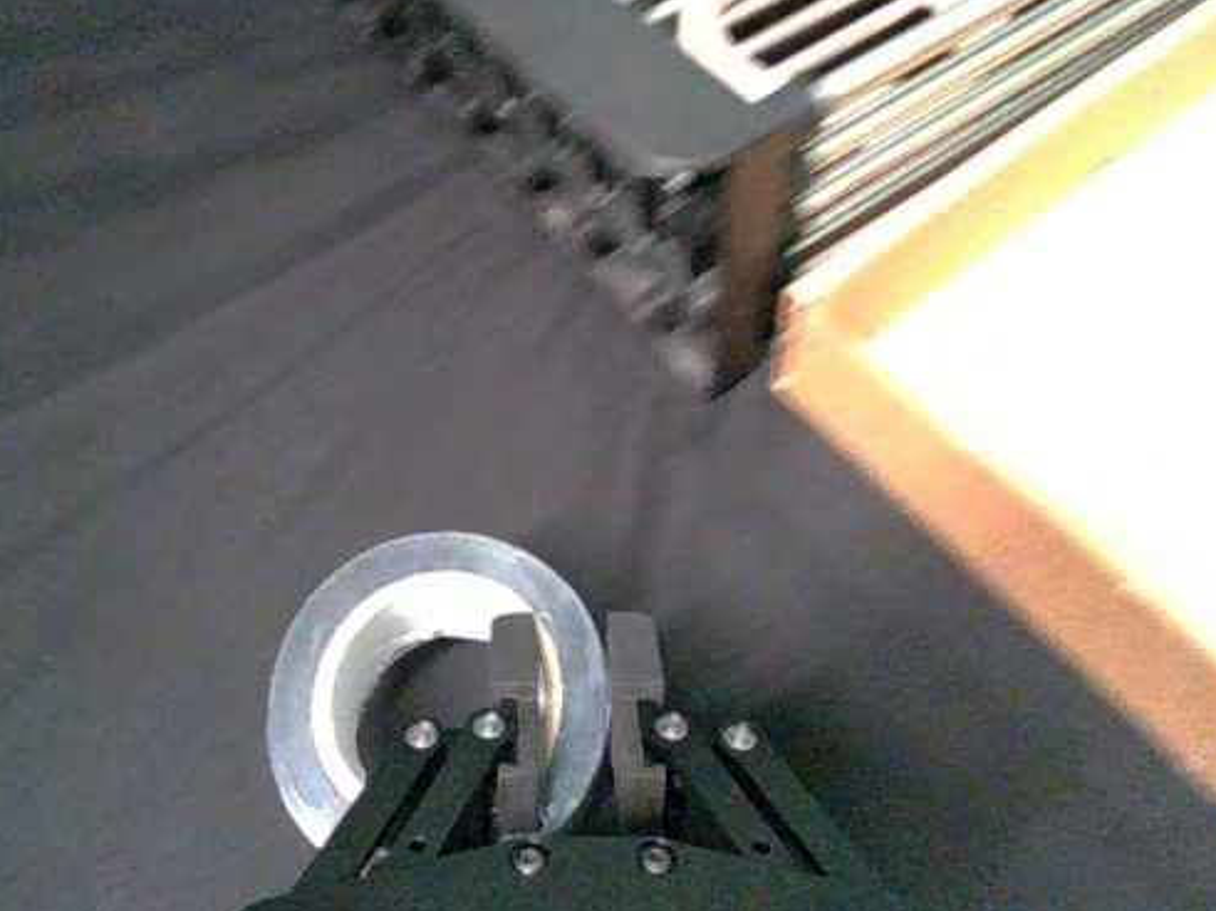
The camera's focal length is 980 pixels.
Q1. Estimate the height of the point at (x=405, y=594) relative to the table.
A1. roughly 3.8 centimeters

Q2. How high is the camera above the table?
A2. roughly 21.2 centimeters

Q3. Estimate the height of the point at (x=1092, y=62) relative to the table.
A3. roughly 3.6 centimeters

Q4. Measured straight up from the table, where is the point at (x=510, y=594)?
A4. roughly 3.9 centimeters

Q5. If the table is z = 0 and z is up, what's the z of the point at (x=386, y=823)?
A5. roughly 7.9 centimeters

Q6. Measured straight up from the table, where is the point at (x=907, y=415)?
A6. roughly 2.7 centimeters

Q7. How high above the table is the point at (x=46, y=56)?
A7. roughly 0.0 centimeters

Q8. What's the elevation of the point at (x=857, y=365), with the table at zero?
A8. roughly 2.9 centimeters

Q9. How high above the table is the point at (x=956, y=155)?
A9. roughly 3.4 centimeters

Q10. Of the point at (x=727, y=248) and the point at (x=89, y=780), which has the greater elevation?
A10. the point at (x=727, y=248)

